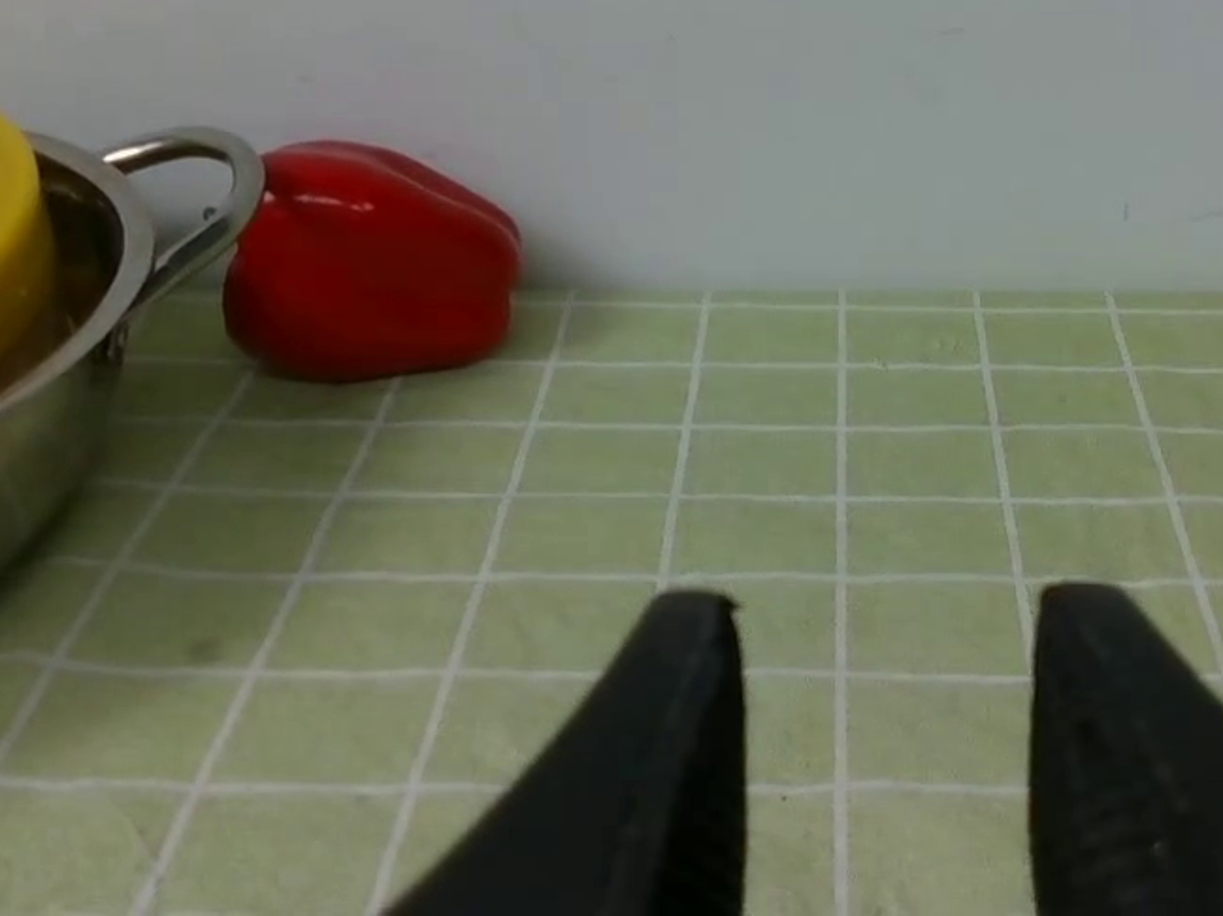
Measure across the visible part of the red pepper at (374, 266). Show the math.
Actual span ≈ 7.3 cm
Edge pixels: (349, 380), (399, 155)
Apparent span = √((399 - 349)² + (380 - 155)²) = 230 px
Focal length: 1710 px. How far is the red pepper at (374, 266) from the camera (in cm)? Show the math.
Distance = focal length × actual span / apparent span = 1710 × 7.3 / 230 = 54.3 cm
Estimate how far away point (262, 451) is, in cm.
51.6
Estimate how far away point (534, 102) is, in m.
0.588
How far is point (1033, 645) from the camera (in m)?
0.433
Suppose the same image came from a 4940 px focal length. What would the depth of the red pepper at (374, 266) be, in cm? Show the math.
Distance = focal length × actual span / apparent span = 4940 × 7.3 / 230 = 156.8 cm
